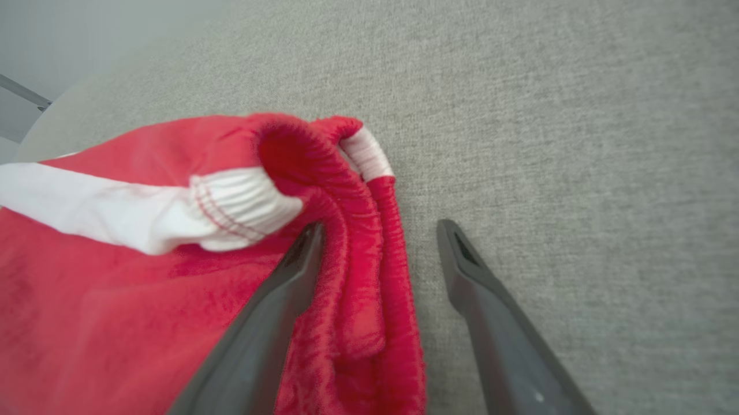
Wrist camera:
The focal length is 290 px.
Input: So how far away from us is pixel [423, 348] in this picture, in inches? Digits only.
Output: 3.5
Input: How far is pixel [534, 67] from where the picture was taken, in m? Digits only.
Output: 0.106
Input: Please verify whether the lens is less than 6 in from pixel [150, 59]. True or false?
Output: false
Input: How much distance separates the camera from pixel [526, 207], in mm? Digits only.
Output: 90
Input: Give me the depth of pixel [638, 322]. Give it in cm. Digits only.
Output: 7.1
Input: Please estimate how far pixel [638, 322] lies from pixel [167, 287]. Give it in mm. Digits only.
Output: 152
